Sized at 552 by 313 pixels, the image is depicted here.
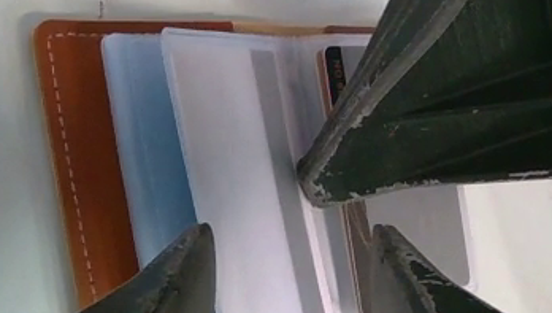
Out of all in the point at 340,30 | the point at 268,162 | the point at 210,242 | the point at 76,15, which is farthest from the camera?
the point at 340,30

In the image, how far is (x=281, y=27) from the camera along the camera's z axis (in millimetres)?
213

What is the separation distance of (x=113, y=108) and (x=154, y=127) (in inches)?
0.41

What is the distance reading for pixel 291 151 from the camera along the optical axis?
0.195 metres

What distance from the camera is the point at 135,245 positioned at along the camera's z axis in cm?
16.1

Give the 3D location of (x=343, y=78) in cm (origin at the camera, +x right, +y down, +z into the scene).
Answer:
(2.1, -2.4, 21.0)

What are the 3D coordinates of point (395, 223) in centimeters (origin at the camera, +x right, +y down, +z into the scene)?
(3.8, 2.1, 21.7)

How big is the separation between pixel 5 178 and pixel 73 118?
2.0cm

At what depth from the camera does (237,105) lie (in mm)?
180

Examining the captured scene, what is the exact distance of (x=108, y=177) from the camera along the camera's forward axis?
16.1cm

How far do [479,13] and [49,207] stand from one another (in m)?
0.107

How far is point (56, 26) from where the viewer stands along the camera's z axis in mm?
159

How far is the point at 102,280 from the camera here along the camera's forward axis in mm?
158

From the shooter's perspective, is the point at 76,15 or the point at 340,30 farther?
the point at 340,30

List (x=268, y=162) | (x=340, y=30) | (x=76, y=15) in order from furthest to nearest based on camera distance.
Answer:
(x=340, y=30), (x=268, y=162), (x=76, y=15)

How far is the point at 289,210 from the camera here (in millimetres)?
191

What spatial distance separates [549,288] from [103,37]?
0.820 feet

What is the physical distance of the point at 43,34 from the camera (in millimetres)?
156

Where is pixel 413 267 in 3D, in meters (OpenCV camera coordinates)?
(0.023, 0.018, 0.112)

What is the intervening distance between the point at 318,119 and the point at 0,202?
0.311 feet

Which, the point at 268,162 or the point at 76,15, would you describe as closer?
the point at 76,15

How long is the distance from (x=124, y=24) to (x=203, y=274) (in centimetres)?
7.5
